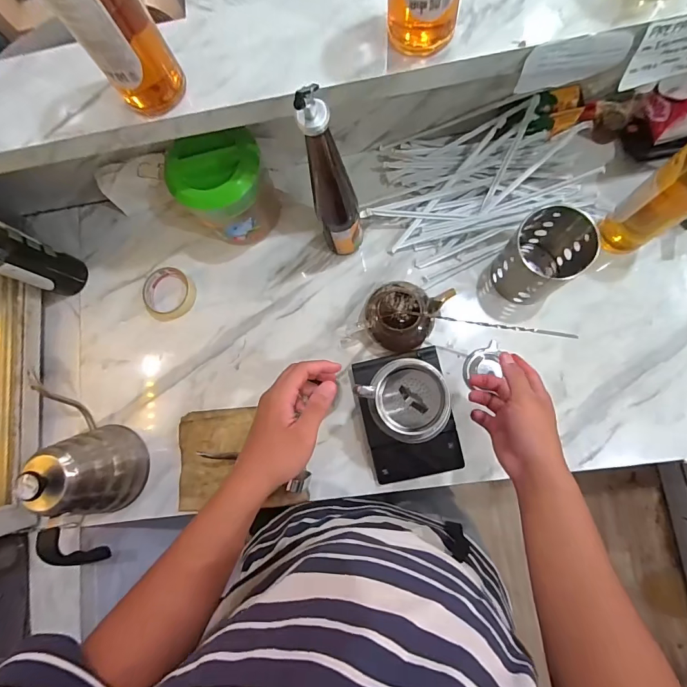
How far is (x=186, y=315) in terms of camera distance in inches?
26.04

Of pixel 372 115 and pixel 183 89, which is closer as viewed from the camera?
pixel 183 89

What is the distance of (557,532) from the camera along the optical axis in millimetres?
363

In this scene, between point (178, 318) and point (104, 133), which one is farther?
point (178, 318)

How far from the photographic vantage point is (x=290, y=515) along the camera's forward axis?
57.4 centimetres

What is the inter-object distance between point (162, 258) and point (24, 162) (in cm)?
24.4

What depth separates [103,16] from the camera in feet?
1.053

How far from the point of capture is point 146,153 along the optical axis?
1.957 feet

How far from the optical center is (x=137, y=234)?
69.9cm

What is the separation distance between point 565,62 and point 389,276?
0.331 meters

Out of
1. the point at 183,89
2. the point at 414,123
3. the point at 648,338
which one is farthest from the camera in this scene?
the point at 414,123

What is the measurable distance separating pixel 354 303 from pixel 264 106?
1.003ft

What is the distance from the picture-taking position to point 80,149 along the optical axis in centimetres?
45.2

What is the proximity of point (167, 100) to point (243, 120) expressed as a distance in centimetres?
7.9

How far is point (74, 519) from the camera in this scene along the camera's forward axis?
2.036 ft

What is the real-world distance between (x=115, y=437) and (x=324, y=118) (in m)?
0.568

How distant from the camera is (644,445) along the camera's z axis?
550mm

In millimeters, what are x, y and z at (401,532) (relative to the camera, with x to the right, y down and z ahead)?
(68, 218, 442)

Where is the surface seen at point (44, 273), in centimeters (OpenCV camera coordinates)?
(-47.9, -11.2, 61.5)

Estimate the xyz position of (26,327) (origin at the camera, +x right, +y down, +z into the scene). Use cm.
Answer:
(-52.8, -2.8, 63.9)

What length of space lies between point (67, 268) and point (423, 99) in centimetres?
64.0

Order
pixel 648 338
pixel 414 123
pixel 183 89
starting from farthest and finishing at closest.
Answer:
pixel 414 123
pixel 648 338
pixel 183 89

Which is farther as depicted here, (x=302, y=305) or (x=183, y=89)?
(x=302, y=305)
